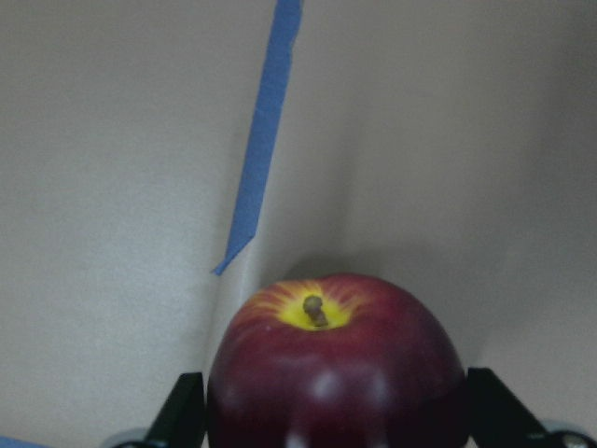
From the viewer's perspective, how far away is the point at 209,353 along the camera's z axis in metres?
0.179

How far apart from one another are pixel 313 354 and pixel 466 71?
112 mm

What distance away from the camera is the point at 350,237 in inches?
6.59

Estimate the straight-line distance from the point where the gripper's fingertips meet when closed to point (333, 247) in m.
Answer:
0.049

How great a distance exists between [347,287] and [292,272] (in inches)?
1.24

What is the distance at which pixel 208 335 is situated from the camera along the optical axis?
0.582ft

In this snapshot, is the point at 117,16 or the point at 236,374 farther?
the point at 117,16

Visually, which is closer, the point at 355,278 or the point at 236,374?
the point at 236,374

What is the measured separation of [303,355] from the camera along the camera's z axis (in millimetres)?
119

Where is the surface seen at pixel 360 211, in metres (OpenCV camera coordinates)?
(0.023, -0.005, 0.165)

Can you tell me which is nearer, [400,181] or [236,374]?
[236,374]

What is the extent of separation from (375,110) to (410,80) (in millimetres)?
16

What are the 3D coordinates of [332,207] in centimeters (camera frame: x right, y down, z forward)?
(1.2, -0.6, 16.6)

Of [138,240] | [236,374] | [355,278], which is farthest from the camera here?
[138,240]

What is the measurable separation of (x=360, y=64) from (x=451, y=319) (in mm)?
103

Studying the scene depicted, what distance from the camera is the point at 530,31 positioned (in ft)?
0.496

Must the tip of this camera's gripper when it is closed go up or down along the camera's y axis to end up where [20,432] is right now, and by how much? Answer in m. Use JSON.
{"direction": "down", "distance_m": 0.035}

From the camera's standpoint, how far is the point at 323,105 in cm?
15.9

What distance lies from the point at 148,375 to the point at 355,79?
145 millimetres

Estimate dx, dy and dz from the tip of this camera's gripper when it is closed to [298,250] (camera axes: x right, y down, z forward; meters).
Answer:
(-0.012, -0.047, 0.009)

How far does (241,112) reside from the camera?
0.161 metres

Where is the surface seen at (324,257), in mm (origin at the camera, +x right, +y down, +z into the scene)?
(9, 13, 169)

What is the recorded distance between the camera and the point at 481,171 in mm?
160

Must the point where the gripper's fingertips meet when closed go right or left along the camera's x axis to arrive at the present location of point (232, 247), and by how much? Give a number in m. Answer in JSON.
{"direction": "left", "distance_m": 0.038}

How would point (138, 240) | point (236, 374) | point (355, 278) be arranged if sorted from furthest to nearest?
point (138, 240)
point (355, 278)
point (236, 374)

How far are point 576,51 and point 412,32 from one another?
5.8 centimetres

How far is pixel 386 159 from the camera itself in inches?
6.35
